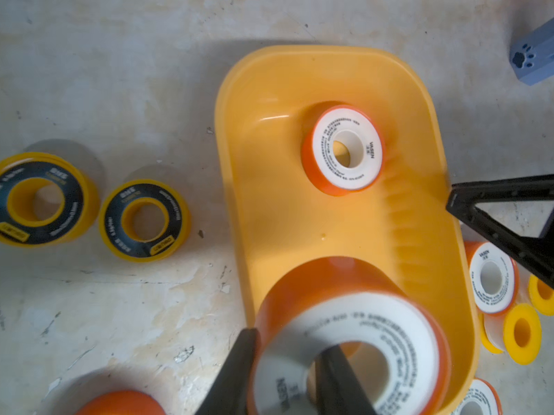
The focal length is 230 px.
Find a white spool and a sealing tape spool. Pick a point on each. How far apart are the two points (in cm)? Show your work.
White spool: at (379, 320), depth ≈ 7.2 cm
Sealing tape spool: at (335, 301), depth ≈ 7.0 cm
Gap in the image plane ≈ 1.5 cm
Depth gap = 7.2 − 7.0 = 0.2 cm
Distance = √(gap in the image plane² + depth gap²) = √(1.5² + 0.2²) = 1.5 cm
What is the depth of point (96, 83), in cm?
17.5
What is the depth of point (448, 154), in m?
0.266
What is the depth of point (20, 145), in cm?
16.0
